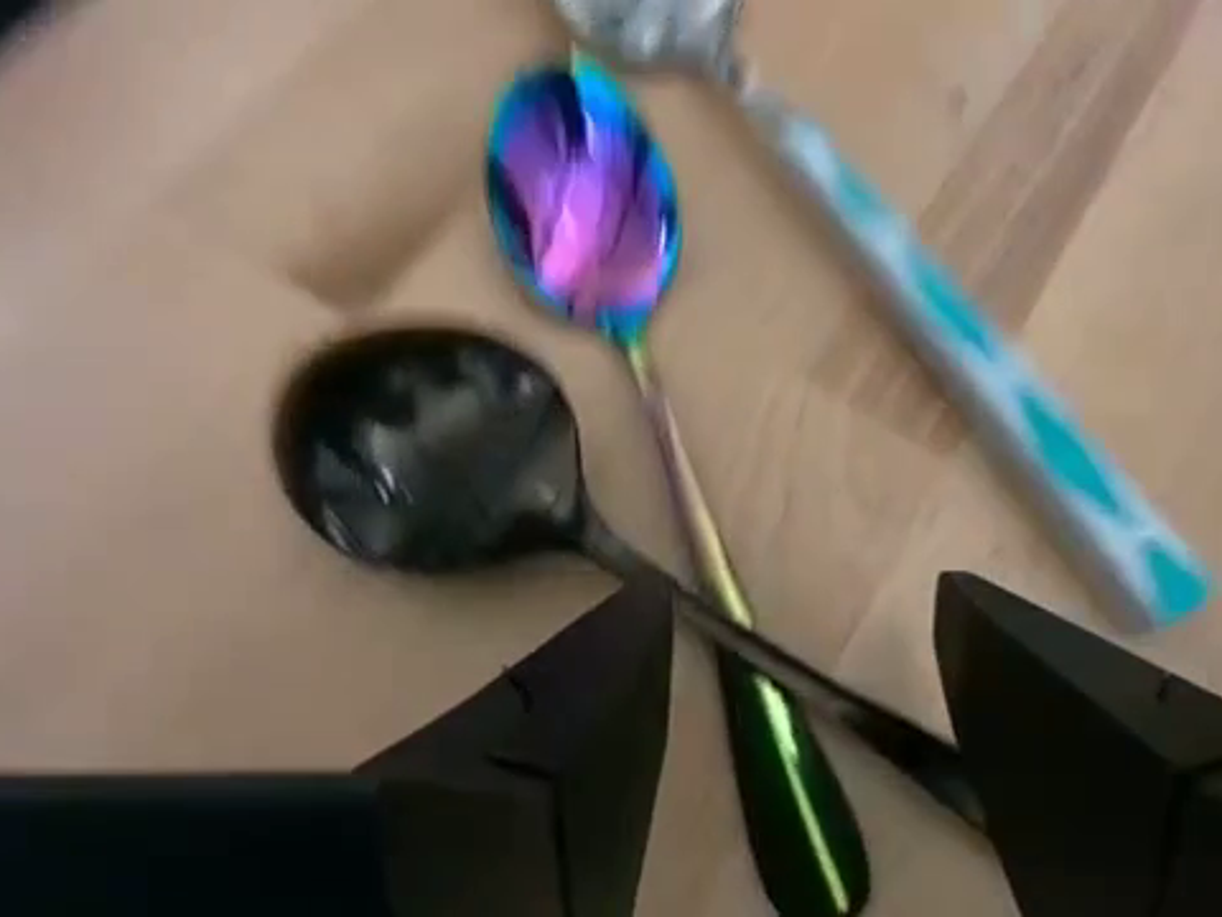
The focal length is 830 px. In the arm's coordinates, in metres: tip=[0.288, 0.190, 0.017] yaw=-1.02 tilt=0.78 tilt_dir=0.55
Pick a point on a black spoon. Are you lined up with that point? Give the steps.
Black spoon: at (423, 459)
Spot straight below the gripper: (793, 628)
Gap right in the picture ~ -0.053 m
Gap up in the picture ~ 0.020 m
Picture right, in the arm's axes = (cos(yaw), sin(yaw)) = (cos(-1.02), sin(-1.02)) = (0.523, -0.852)
Picture up, in the arm's axes = (-sin(yaw), cos(yaw)) = (0.852, 0.523)
Move = gap right * picture right + gap up * picture up = -0.053 * (0.523, -0.852) + 0.020 * (0.852, 0.523) = (-0.011, 0.056) m
Goal = tip + move = (0.288, 0.190) + (-0.011, 0.056) = (0.277, 0.246) m
Distance to move = sqrt((-0.011)**2 + 0.056**2) = 0.057 m
Lined up (within 0.02 m)? 0.057 >= 0.02, so no
